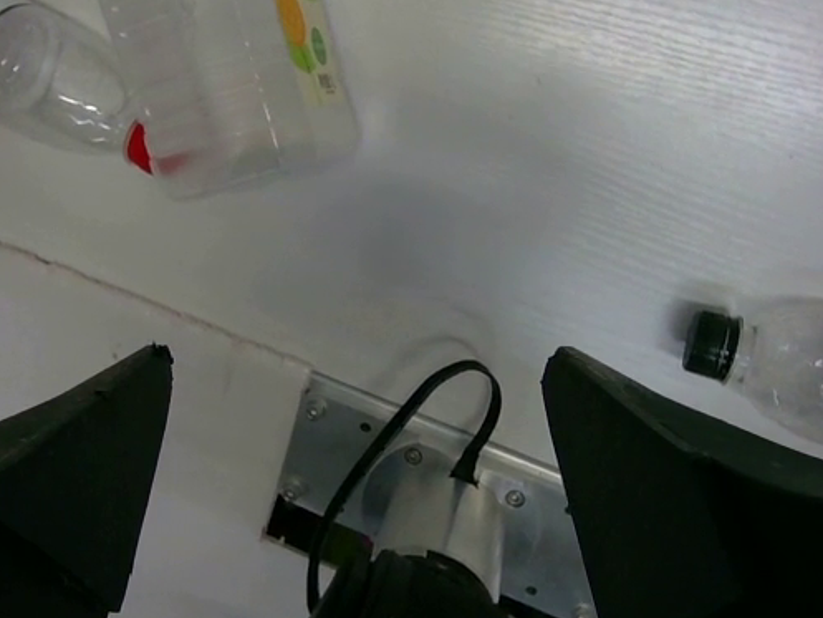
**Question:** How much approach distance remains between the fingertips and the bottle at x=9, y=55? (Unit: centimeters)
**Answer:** Around 20.8 centimeters.

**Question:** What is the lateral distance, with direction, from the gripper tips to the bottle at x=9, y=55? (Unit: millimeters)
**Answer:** Left 172 millimeters.

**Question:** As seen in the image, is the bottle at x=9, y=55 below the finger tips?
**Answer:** No.

